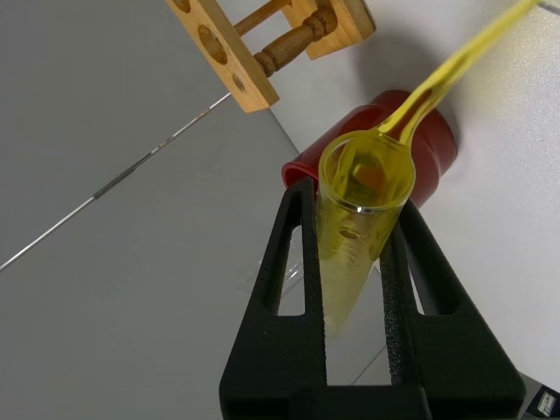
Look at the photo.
- Give an estimate of the distance between the surface at (138, 378) and the surface at (226, 178).
- 23.5 cm
- Is the surface at (105, 243) nearer to the camera than the surface at (450, 80), or the other way round?
- the surface at (450, 80)
- Please compare the surface at (532, 132) and the surface at (188, 75) and say which is nearer to the camera.
- the surface at (532, 132)
- Is the gap between the camera and the surface at (182, 269) smaller than 30 cm?
- nope
- Camera-to-surface at (138, 378) range?
- 44.7 cm
- Between the surface at (188, 75) and the surface at (532, 132), how far is it?
- 32.1 cm
- I'm wondering how far the surface at (450, 80) is from the surface at (182, 269).
- 33.1 cm
- please estimate depth for the surface at (226, 178)
- 44.8 cm
